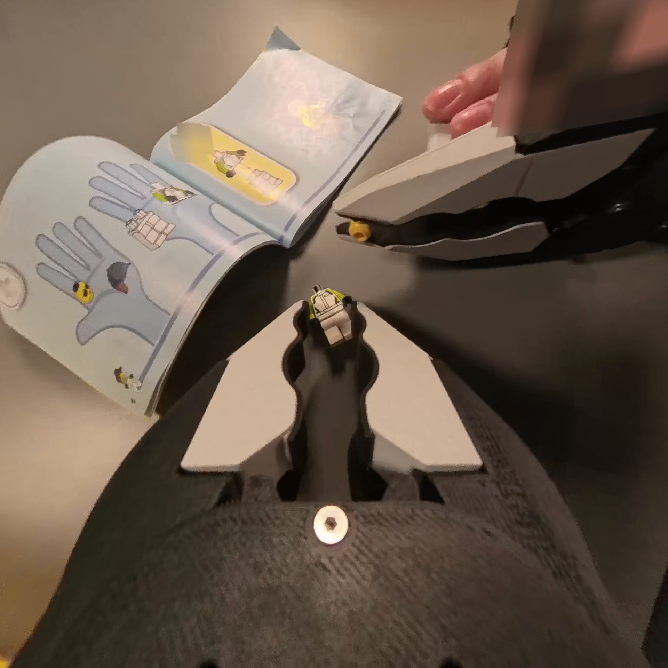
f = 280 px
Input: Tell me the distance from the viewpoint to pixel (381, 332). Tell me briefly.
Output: I'd estimate 4.3 inches.
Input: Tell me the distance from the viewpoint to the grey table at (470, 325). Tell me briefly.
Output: I'd estimate 6.1 inches.
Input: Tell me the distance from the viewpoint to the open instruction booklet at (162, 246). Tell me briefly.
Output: I'd estimate 4.7 inches.
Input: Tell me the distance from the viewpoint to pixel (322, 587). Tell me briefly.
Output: I'd estimate 1.7 inches.
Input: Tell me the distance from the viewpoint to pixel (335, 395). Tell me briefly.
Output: I'd estimate 5.7 inches.
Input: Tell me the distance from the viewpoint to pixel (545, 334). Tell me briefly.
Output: I'd estimate 6.1 inches.
